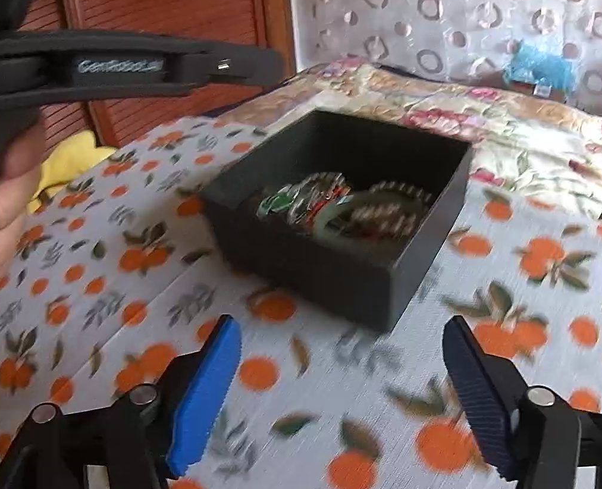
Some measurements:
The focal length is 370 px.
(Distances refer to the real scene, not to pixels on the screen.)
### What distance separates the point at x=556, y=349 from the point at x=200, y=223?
26.1 centimeters

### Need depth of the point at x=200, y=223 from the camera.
28.3 centimeters

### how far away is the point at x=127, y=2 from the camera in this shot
74.4 centimeters

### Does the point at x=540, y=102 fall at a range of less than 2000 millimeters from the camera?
Yep

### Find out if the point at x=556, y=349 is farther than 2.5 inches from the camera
Yep

